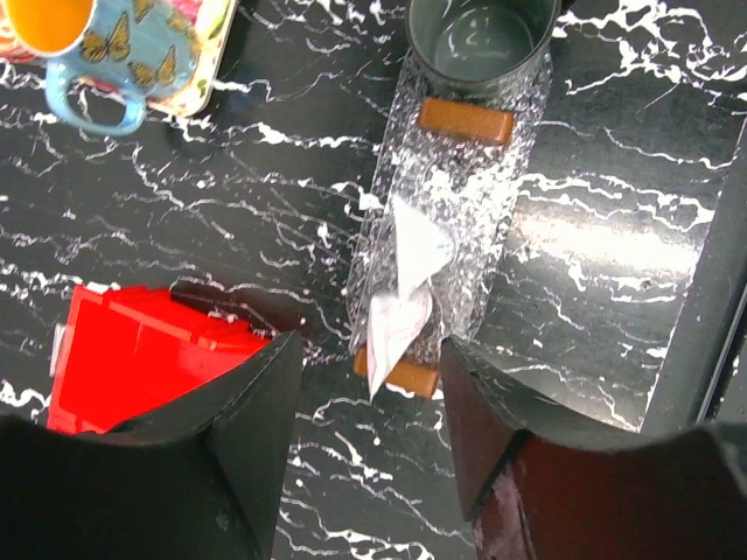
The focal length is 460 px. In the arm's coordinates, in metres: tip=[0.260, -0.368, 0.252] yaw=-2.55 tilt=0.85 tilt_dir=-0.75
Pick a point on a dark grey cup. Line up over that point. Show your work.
Dark grey cup: pixel (475, 47)
Where the gripper would land: (426, 308)
Error right in the picture ≈ 0.022 m
Error up in the picture ≈ 0.194 m
Picture right, in the arm's axes = (cos(yaw), sin(yaw)) = (cos(-2.55), sin(-2.55)) = (-0.830, -0.558)
Picture up, in the arm's axes = (-sin(yaw), cos(yaw)) = (0.558, -0.830)
Move = error right × picture right + error up × picture up = 0.022 × (-0.830, -0.558) + 0.194 × (0.558, -0.830) = (0.090, -0.173) m
New position = tip + move = (0.260, -0.368) + (0.090, -0.173) = (0.350, -0.541) m
Distance to move = √(0.090² + (-0.173)²) = 0.195 m
Lined up to begin with (within 0.02 m)? 0.195 ≥ 0.02, so no
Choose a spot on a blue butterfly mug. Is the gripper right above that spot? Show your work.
Blue butterfly mug: pixel (135, 46)
Where the gripper would land: (426, 308)
Error right in the picture ≈ -0.229 m
Error up in the picture ≈ 0.191 m
Picture right, in the arm's axes = (cos(yaw), sin(yaw)) = (cos(-2.55), sin(-2.55)) = (-0.830, -0.558)
Picture up, in the arm's axes = (-sin(yaw), cos(yaw)) = (0.558, -0.830)
Move = error right × picture right + error up × picture up = -0.229 × (-0.830, -0.558) + 0.191 × (0.558, -0.830) = (0.297, -0.031) m
New position = tip + move = (0.260, -0.368) + (0.297, -0.031) = (0.557, -0.399) m
Distance to move = √(0.297² + (-0.031)²) = 0.299 m
Lined up (within 0.02 m)? 0.299 ≥ 0.02, so no
